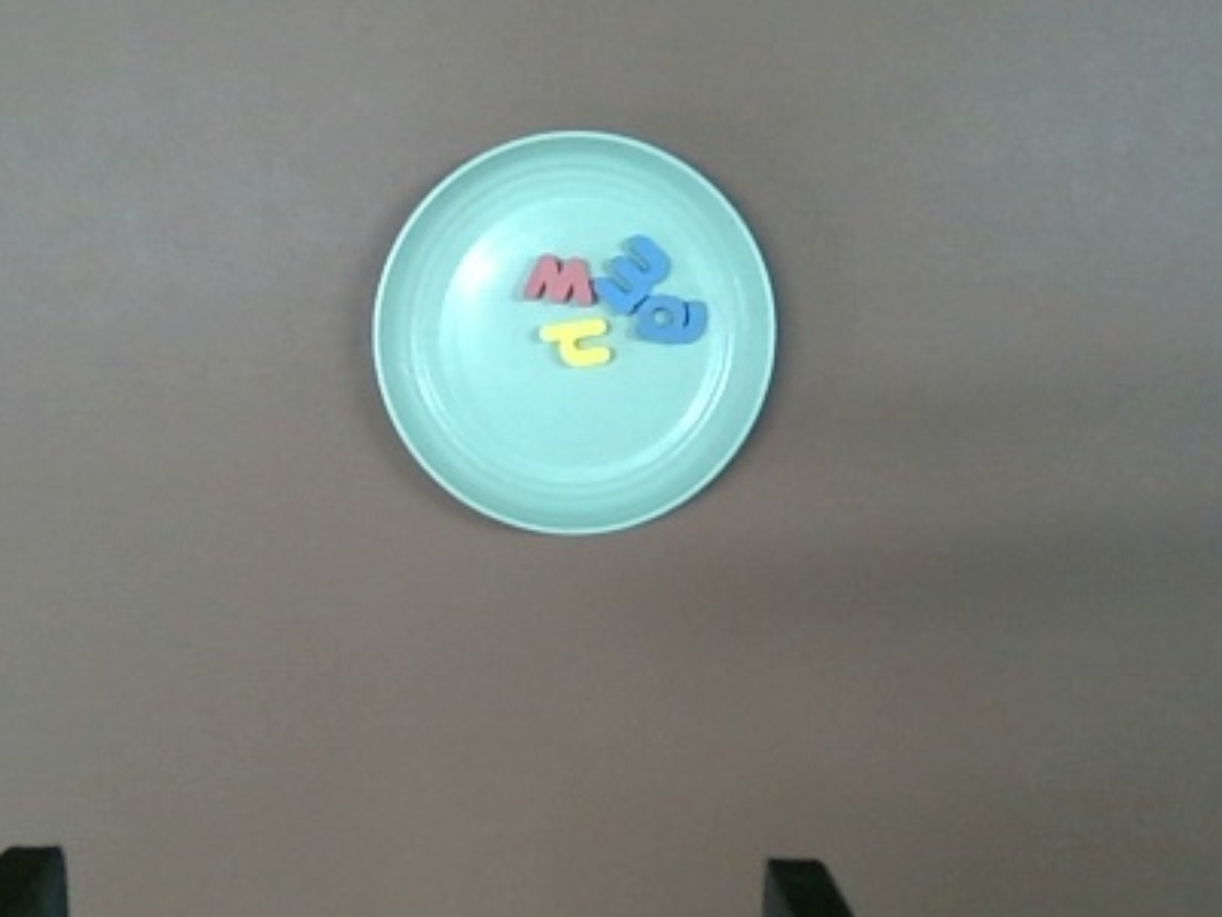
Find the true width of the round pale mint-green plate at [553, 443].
roughly 7.9 inches
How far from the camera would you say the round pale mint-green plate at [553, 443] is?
roughly 24.2 inches
